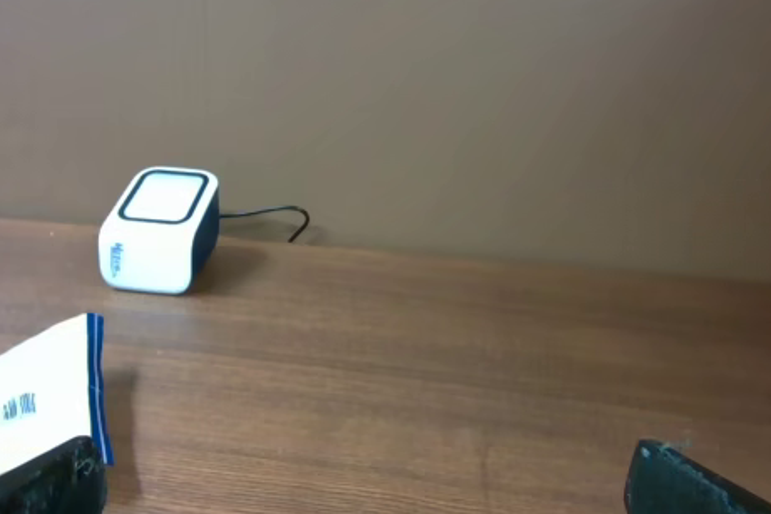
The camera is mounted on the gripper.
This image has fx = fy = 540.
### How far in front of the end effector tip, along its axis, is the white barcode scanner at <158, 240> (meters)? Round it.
About 0.38 meters.

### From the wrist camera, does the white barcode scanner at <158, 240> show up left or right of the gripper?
That's left.

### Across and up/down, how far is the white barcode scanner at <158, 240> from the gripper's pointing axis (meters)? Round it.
Go 0.19 meters to the left and 0.11 meters down.

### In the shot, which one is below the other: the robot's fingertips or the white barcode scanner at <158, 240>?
The robot's fingertips appear below the white barcode scanner at <158, 240> in the shot.

